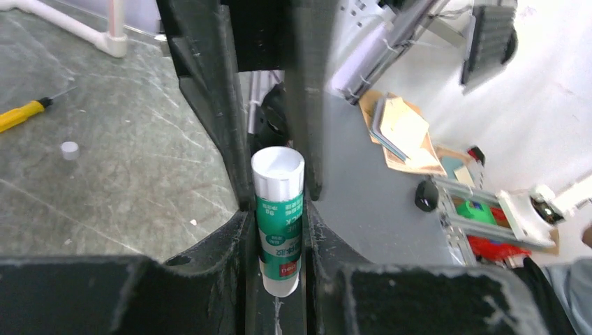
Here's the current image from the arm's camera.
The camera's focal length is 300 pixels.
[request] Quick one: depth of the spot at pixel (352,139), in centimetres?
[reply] Looks like 78 centimetres.
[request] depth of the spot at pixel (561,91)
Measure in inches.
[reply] 50 inches, roughly.
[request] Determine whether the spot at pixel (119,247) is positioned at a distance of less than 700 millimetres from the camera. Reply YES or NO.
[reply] YES
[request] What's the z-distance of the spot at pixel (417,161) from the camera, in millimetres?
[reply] It's roughly 832 millimetres from the lens.
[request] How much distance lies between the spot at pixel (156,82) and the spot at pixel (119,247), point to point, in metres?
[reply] Roughly 0.34 metres.
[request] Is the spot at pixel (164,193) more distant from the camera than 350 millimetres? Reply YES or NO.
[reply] YES
